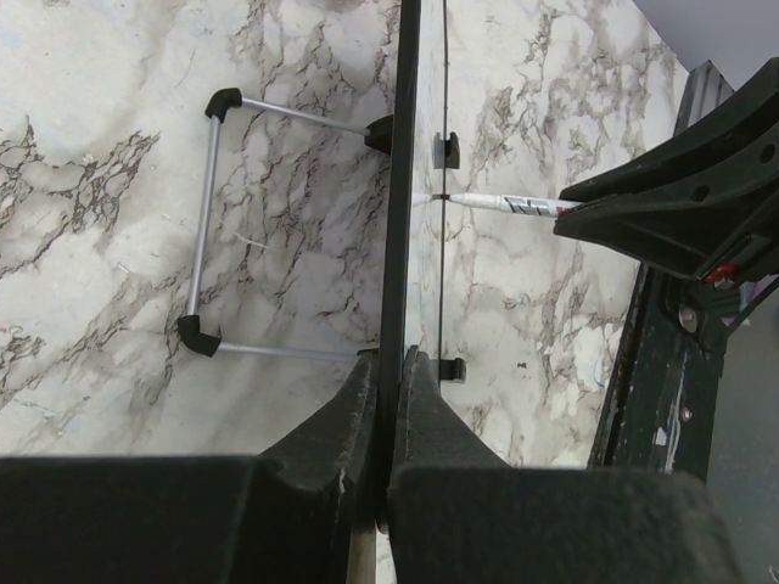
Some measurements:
the white marker near (525, 206) lateral displacement relative to the gripper	right: 69 millimetres
the white marker near (525, 206) along-axis offset from the jaw tips	150 millimetres
